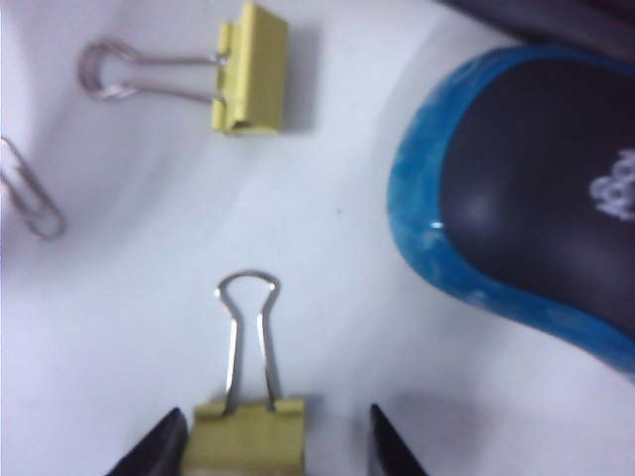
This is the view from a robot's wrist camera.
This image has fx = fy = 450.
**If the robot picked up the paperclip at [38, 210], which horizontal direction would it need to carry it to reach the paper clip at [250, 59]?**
Right

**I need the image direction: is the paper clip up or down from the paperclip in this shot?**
Up

